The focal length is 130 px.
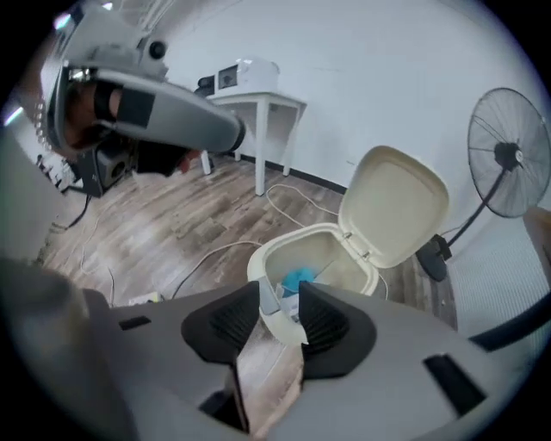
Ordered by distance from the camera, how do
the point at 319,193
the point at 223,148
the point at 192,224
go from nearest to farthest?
1. the point at 223,148
2. the point at 192,224
3. the point at 319,193

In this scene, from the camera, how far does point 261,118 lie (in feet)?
2.385

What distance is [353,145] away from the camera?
99.4cm

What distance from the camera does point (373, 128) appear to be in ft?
2.710

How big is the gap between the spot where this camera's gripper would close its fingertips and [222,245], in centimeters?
73.2

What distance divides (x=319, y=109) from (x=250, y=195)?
1008 mm

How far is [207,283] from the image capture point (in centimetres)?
58.1

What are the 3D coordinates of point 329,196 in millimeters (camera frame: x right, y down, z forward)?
(509, -222, 1247)

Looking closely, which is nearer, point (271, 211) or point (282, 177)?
point (271, 211)

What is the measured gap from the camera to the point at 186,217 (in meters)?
0.877

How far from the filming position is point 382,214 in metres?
0.247

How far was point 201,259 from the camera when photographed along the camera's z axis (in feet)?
2.187

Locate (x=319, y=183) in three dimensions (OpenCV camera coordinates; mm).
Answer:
(457, -395, 1373)

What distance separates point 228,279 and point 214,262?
5.19 inches

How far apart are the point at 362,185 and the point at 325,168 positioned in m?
1.133

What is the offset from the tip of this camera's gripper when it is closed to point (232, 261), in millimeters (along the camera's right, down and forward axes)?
(-244, 183, 581)

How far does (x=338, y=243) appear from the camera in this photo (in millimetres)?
327

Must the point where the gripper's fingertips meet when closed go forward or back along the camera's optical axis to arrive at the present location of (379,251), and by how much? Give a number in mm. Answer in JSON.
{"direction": "forward", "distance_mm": 154}

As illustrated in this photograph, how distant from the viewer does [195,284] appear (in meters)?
0.567

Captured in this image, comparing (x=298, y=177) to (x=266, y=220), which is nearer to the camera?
(x=266, y=220)

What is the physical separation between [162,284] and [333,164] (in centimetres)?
162.4

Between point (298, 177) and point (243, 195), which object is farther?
point (298, 177)

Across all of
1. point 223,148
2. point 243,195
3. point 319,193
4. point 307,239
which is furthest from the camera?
point 319,193

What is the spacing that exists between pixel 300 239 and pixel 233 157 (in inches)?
73.10

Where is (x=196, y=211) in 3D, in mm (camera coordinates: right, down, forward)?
(-639, -60, 932)

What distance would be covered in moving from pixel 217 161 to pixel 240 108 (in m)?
0.755

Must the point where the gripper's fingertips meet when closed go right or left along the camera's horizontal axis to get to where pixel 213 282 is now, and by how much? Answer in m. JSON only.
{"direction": "left", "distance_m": 0.321}
